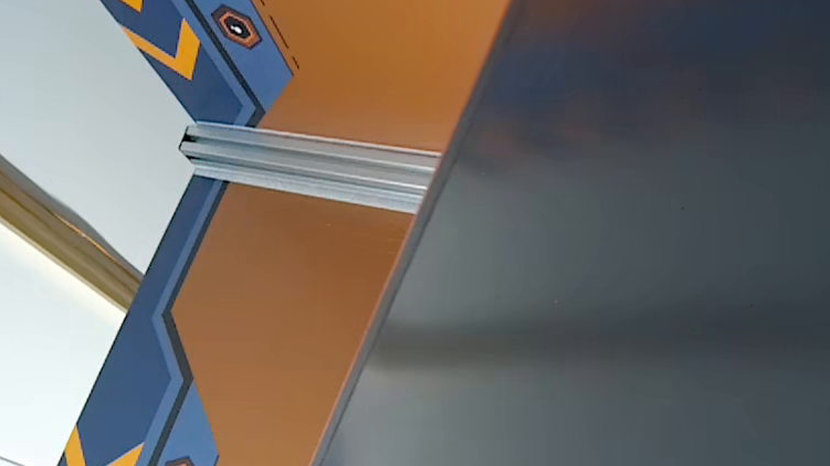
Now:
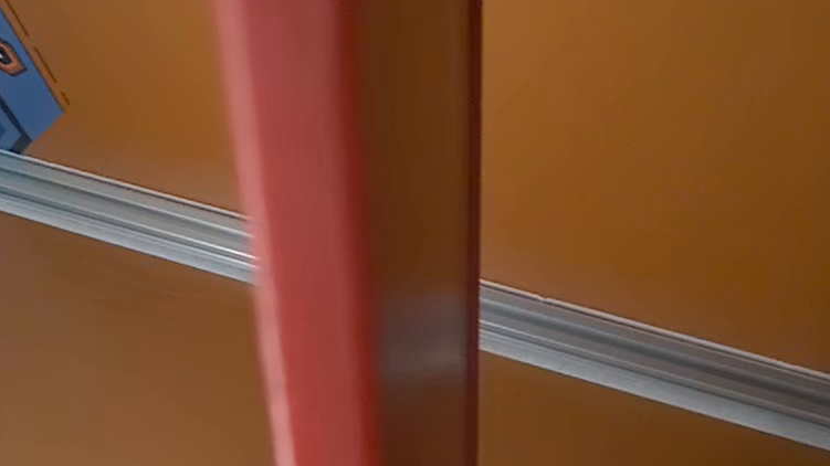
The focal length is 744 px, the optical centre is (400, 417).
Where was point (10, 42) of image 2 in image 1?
[249, 15]
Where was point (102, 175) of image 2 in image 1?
[326, 135]
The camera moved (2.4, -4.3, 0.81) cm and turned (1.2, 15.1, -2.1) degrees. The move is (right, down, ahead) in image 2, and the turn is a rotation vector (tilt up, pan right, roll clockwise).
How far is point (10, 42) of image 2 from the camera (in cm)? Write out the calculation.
Same point in image 1: (249, 15)
Lens distortion: small, but non-square pixels can throw off triangulation
Depth ≈ 57.9 cm
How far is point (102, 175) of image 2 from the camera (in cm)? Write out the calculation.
Same point in image 1: (326, 135)
Lens distortion: small, but non-square pixels can throw off triangulation
Depth ≈ 71.6 cm
